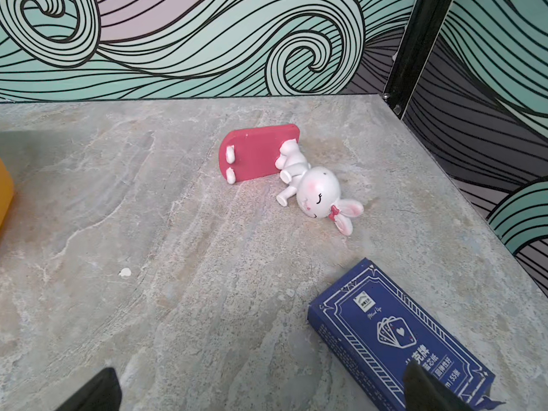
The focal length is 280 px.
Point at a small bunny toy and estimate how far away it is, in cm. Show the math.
Pixel: (313, 185)
Edges: (300, 207), (331, 171)
Apparent size = √((331 - 300)² + (207 - 171)²) = 48 px
Physical size ≈ 3.9 cm
Distance = focal length × physical size / apparent size = 280 × 3.9 / 48 = 22.8 cm
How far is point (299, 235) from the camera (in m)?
0.248
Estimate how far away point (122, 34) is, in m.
0.372
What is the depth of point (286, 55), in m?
0.416
